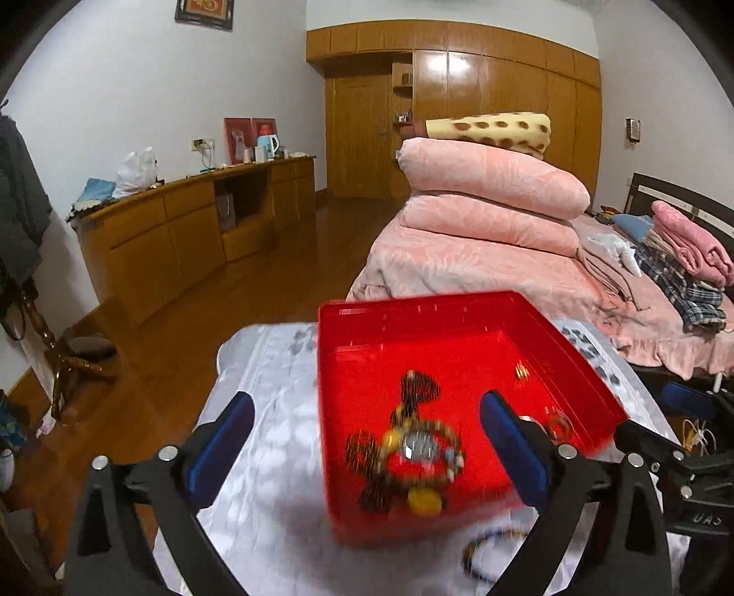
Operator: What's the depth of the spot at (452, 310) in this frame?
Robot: 32.6cm
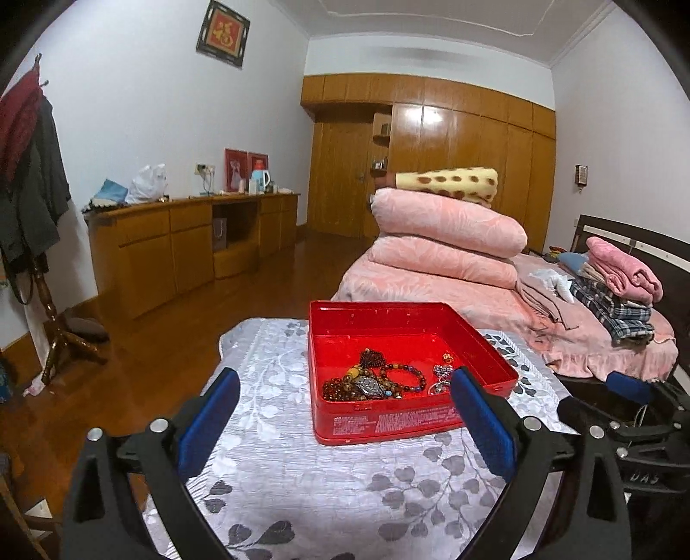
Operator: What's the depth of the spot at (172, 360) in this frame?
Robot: 100.7cm
